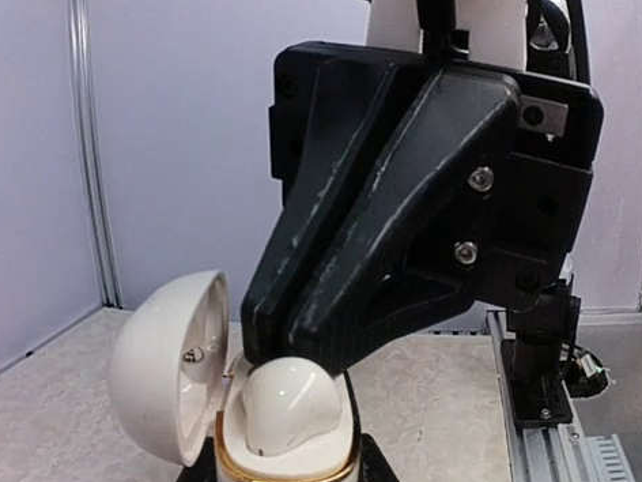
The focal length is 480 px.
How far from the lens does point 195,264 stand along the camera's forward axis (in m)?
0.884

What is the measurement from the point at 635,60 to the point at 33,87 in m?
1.007

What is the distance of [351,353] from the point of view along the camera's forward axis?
0.086 m

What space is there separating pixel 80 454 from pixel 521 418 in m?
0.494

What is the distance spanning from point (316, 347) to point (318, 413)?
0.53 inches

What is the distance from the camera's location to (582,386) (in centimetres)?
53.2

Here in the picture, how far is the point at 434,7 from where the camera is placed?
12.3 centimetres

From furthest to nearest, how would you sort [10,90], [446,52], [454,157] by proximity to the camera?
[10,90]
[446,52]
[454,157]

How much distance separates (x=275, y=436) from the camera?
6.2 cm

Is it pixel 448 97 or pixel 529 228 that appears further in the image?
pixel 529 228

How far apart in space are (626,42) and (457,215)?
2.382ft

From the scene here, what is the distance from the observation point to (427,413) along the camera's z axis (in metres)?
0.533

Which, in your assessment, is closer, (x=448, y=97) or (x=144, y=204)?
(x=448, y=97)

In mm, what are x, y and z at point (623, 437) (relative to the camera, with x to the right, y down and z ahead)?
(335, 216, 427)

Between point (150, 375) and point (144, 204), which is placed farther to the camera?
point (144, 204)

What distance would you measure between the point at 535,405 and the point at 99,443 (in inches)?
19.84

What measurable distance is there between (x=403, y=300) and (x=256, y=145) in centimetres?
71.3

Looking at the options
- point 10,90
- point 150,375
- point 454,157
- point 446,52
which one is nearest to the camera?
point 150,375

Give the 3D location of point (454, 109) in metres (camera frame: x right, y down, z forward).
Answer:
(0.030, -0.028, 0.100)

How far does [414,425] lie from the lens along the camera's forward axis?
0.512m

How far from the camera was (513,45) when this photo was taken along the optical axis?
0.416ft

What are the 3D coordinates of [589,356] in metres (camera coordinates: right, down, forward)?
(0.370, 0.159, 0.578)

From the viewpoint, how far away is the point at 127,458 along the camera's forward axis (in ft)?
1.509
